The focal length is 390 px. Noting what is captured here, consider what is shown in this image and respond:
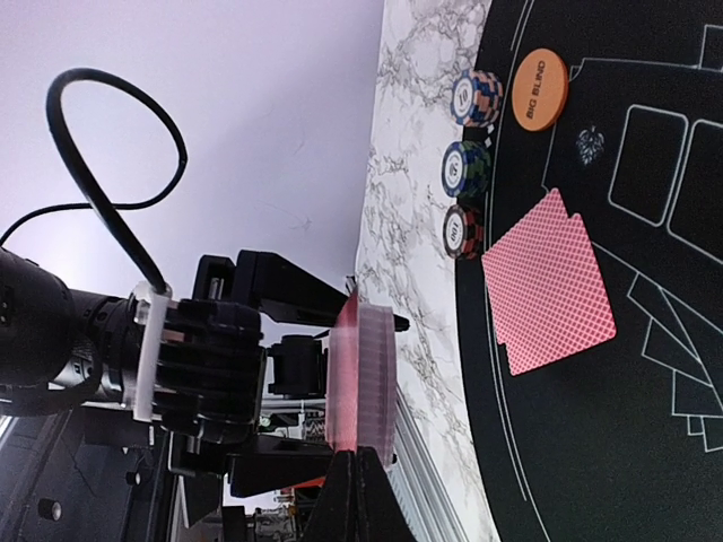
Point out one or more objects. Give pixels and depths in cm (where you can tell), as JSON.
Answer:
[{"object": "mat", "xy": [667, 474]}, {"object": "orange Big Blind button", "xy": [537, 73], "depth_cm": 18.4}]

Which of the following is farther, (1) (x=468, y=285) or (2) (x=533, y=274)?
(1) (x=468, y=285)

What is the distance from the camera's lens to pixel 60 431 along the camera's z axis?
299.6cm

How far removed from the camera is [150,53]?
492mm

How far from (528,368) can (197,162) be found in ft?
1.893

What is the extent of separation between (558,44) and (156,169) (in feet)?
1.998

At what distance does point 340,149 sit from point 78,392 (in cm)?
56.4

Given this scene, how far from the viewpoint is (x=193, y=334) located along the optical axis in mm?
91

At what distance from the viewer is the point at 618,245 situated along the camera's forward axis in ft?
0.467

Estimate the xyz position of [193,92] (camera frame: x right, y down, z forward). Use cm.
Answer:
(-24.9, -27.8, 53.6)

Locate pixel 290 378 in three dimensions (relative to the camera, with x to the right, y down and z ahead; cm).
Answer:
(-7.7, 13.9, 47.4)

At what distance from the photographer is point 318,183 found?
646mm

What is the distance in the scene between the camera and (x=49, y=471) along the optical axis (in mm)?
2626

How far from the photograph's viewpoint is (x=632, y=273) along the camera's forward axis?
0.135 m

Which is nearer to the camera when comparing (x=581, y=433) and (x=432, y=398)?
(x=581, y=433)

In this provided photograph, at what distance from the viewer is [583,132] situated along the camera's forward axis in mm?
160

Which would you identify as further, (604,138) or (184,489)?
(184,489)

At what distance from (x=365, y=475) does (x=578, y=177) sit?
0.166 metres
